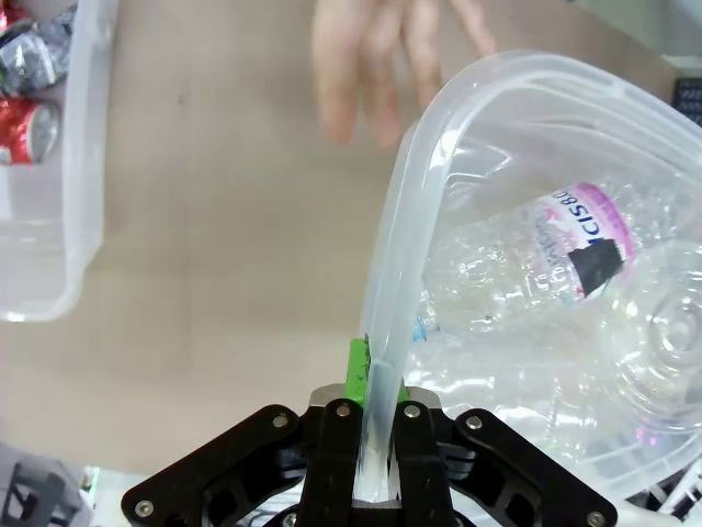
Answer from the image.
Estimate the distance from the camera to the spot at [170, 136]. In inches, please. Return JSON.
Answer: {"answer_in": 11.6}
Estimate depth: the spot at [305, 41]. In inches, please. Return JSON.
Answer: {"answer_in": 11.3}
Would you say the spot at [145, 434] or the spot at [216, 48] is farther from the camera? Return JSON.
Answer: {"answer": "spot at [145, 434]"}
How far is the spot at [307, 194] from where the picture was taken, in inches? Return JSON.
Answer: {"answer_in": 13.1}
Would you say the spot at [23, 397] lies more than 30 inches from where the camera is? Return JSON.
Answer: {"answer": false}
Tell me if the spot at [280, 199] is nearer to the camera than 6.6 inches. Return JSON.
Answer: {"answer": false}
